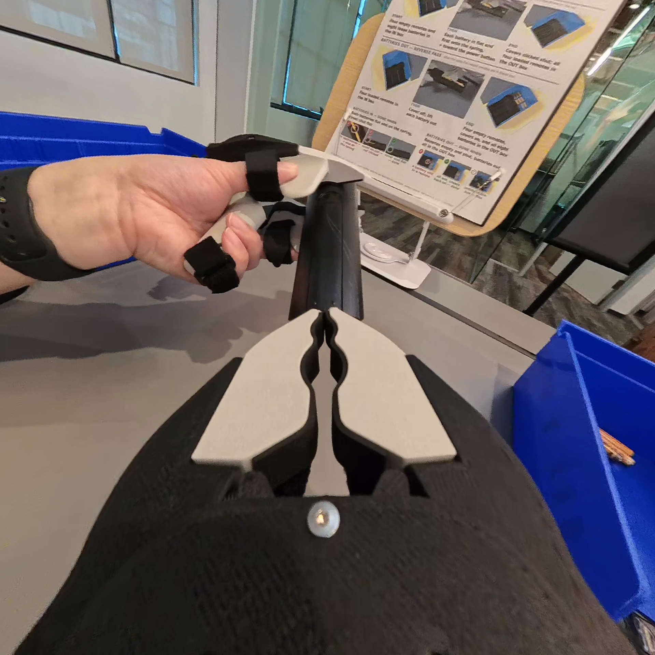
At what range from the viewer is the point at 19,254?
0.15m

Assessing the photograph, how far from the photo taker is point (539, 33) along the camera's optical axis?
358 millimetres

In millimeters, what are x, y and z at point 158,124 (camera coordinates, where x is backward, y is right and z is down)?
(-2568, -1579, -1899)

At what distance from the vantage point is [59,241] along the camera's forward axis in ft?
0.51

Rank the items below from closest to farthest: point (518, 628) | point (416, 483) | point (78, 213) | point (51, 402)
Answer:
point (518, 628), point (416, 483), point (78, 213), point (51, 402)

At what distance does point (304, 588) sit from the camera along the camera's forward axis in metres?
0.04

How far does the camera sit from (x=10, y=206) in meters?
0.15

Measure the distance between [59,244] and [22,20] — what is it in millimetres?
3015

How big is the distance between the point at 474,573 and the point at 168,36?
3723 millimetres

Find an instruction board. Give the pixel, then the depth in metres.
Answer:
(443, 106), 0.403 metres

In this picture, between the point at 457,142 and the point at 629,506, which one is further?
the point at 457,142

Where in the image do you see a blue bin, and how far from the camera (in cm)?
(567,443), 20.2 cm

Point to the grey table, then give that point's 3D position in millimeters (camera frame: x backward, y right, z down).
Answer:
(106,354), at (-237, -190, 23)

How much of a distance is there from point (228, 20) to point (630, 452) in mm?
3883

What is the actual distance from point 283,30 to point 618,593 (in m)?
4.80

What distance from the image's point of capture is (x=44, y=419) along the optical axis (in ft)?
0.61

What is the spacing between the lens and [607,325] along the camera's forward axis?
9.511 feet

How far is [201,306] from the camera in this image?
0.32 m

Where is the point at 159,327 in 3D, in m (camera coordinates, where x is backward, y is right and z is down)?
(-0.275, -0.168, 0.000)

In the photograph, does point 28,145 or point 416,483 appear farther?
point 28,145
